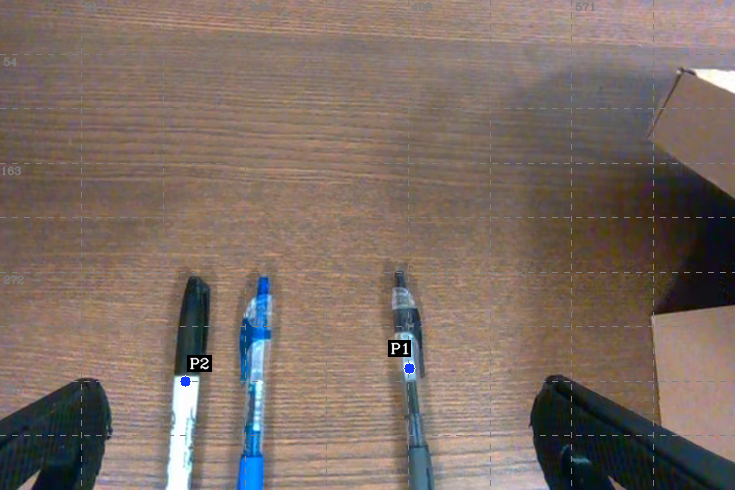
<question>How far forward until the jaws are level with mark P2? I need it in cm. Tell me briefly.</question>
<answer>The remaining forward travel before the fingers are even with mark P2 is 9.4 centimetres.</answer>
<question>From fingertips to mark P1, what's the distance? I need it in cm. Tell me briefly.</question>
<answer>Measured from the fingertips, mark P1 is 14.2 centimetres away.</answer>
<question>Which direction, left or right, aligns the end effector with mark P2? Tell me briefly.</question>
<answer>To reach mark P2, the hand has to go left.</answer>
